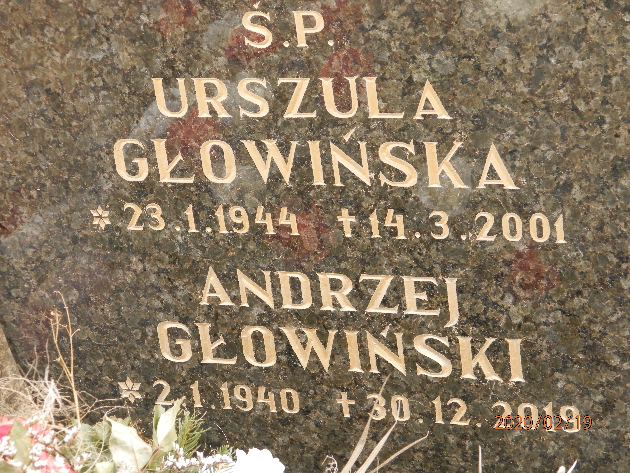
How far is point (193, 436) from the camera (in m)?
2.116
